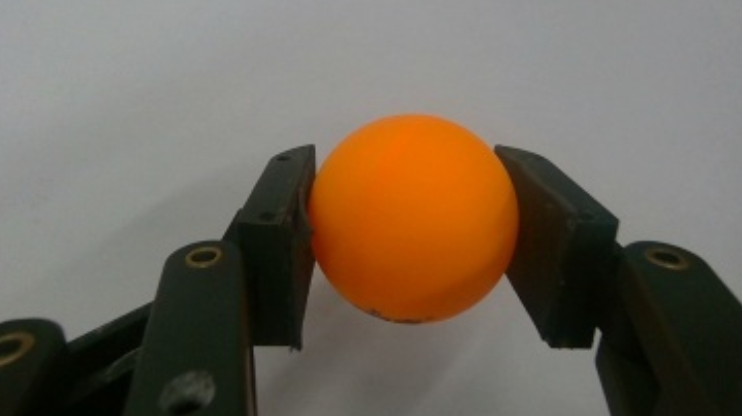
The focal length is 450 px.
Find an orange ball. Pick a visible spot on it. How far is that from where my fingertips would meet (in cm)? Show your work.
Where the fingertips would meet: pixel (398, 185), depth ≈ 11.2 cm
Orange ball: pixel (415, 213), depth ≈ 8.2 cm
Forward = object depth - fingertip depth = 8.2 - 11.2 = -3.0 cm
Right of the fingertips ≈ 0.0 cm
Down from the fingertips ≈ 0.5 cm
Straight-line distance = √(forward² + right² + down²) = √((-3.0)² + 0.0² + 0.5²) = 3.0 cm
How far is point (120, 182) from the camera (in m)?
0.14
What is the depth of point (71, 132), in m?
0.14
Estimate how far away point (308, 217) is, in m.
0.09
